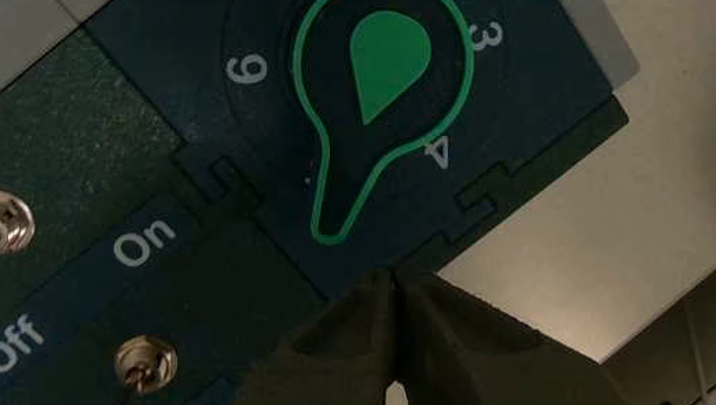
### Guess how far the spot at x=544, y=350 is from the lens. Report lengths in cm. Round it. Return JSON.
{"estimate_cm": 9}

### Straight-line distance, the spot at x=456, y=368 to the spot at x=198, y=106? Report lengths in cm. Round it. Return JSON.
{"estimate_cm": 10}

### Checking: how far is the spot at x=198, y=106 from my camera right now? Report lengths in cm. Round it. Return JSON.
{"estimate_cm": 15}

